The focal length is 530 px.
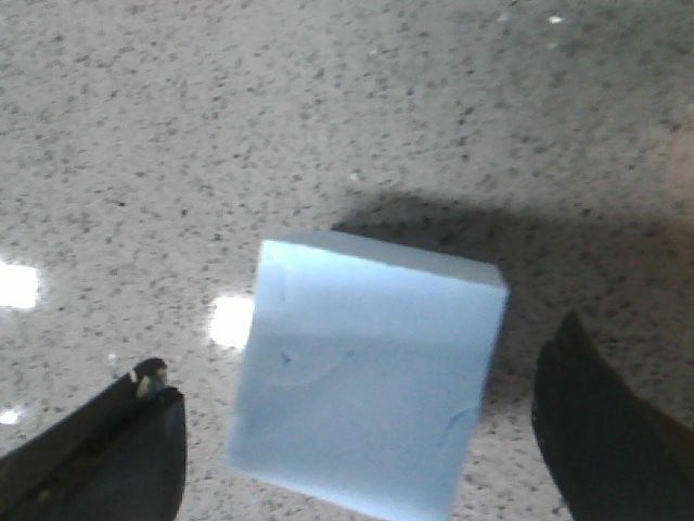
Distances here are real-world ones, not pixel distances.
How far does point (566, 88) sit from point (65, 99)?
18.3 cm

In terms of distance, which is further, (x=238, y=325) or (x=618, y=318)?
(x=238, y=325)

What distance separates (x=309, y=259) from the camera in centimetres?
12.9

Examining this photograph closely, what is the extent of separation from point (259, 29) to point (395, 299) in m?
0.12

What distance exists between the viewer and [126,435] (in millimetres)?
93

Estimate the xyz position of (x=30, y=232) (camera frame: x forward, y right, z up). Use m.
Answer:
(0.216, -0.125, 0.006)

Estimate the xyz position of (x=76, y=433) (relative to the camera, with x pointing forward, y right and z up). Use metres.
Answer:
(0.084, -0.042, -0.029)

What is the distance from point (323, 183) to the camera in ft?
0.62

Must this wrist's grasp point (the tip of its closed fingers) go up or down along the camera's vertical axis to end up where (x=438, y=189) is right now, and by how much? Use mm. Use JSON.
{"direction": "up", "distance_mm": 52}

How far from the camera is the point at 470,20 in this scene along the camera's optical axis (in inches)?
6.86

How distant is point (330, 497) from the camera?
0.13m

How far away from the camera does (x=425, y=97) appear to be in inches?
7.03

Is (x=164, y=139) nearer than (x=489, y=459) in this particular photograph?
No

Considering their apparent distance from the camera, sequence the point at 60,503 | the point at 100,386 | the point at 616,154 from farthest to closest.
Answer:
1. the point at 100,386
2. the point at 616,154
3. the point at 60,503

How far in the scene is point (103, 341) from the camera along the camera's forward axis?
0.691ft

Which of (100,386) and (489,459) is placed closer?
(489,459)

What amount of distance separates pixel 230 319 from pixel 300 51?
0.10 meters

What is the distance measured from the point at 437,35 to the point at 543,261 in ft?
0.27

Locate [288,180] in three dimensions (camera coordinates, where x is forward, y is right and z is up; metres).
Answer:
(0.191, -0.019, 0.024)

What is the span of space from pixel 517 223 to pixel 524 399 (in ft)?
0.19

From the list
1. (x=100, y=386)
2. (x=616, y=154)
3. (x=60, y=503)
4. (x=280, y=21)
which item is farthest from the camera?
(x=100, y=386)

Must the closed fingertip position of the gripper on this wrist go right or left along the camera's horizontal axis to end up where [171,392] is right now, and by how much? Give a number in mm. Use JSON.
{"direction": "left", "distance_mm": 39}

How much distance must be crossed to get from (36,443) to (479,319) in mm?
88

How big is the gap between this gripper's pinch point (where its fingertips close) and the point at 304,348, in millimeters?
20

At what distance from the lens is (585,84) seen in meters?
0.17

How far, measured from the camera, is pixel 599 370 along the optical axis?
0.10 m

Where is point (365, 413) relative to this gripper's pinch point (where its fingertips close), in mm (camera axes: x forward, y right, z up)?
(11, 2, -7)
